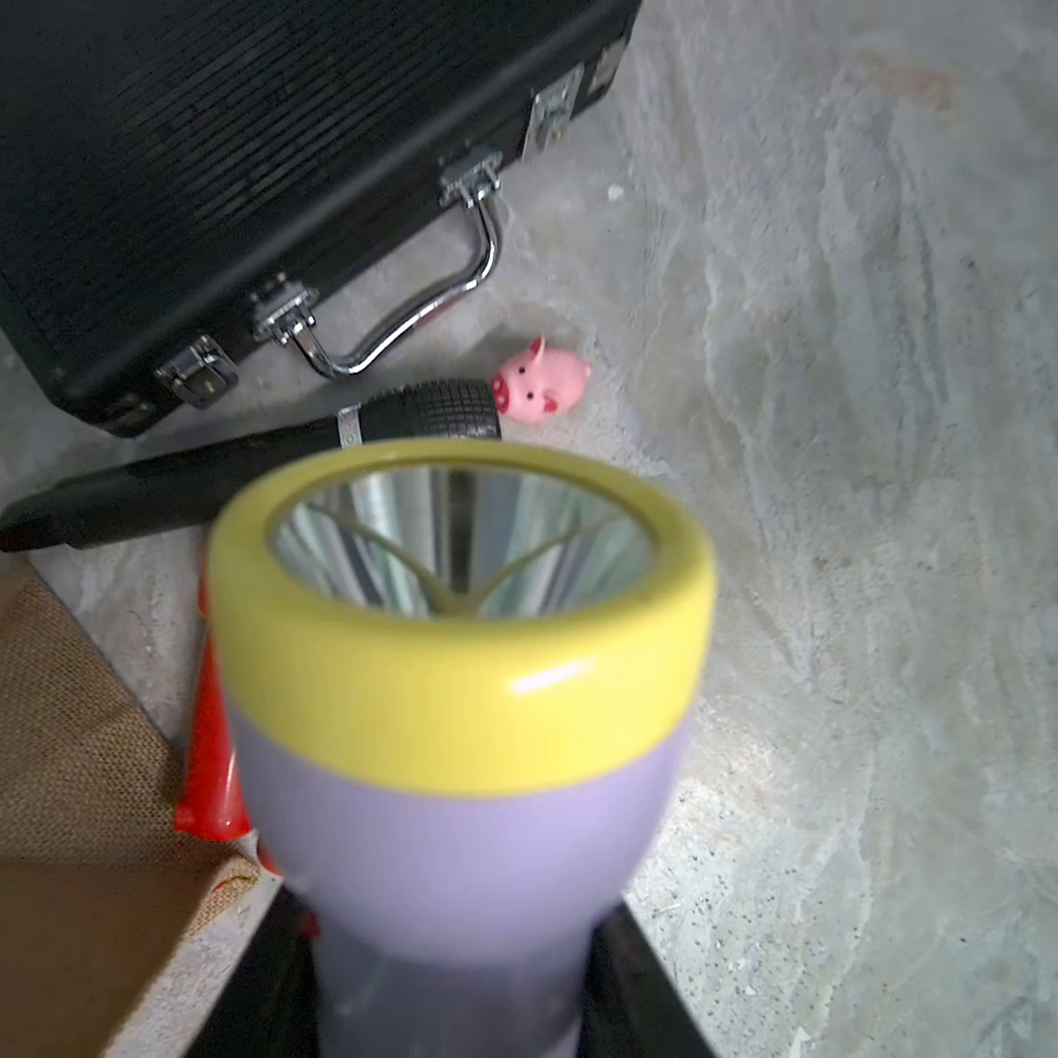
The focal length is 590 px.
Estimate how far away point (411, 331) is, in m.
0.292
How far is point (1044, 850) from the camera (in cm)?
29.2
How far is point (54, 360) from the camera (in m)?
0.233
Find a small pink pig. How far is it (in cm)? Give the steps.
Position in the image: (537, 383)
Opposite edges: (507, 416), (572, 351)
Size in the image = √((572 - 507)² + (416 - 351)²) = 92 px
Real size ≈ 4.0 cm
Depth = focal length × real size / size in the image = 590 × 4.0 / 92 = 25.7 cm
